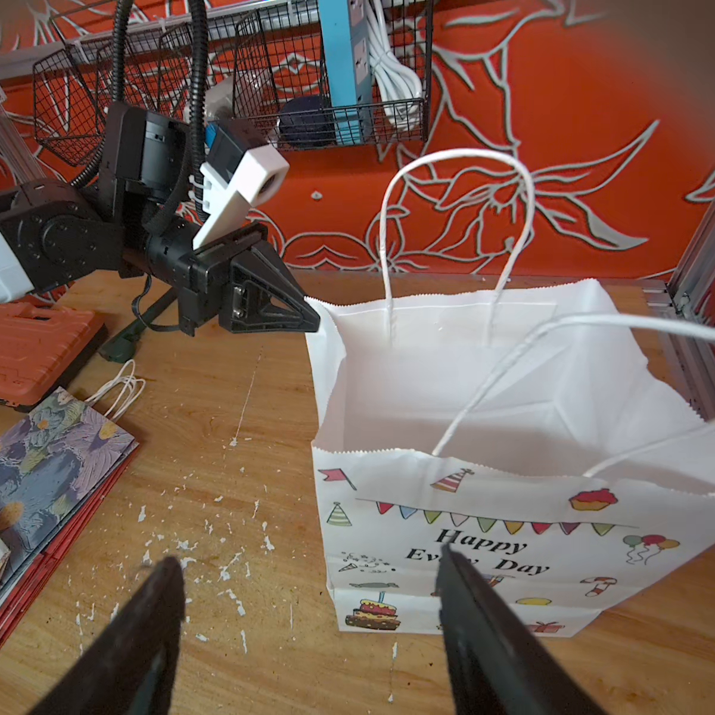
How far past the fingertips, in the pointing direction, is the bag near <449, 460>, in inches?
2.9 in

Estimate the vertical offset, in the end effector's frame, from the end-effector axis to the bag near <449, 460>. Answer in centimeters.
Down: 3.1 cm

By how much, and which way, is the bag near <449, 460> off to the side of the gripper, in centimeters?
Right: 5.9 cm

